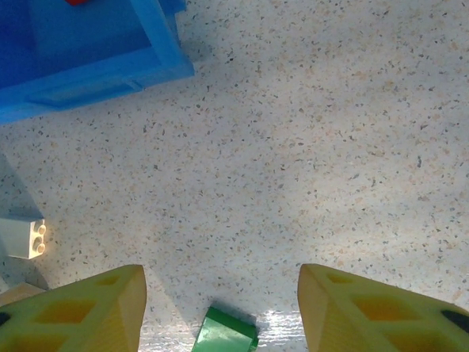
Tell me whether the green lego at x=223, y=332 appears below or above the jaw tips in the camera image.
below
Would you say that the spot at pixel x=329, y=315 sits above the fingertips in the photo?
no
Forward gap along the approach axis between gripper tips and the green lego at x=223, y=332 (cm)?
7.9 centimeters
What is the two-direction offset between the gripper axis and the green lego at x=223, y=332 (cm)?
0.3 centimeters right, 13.7 centimeters down
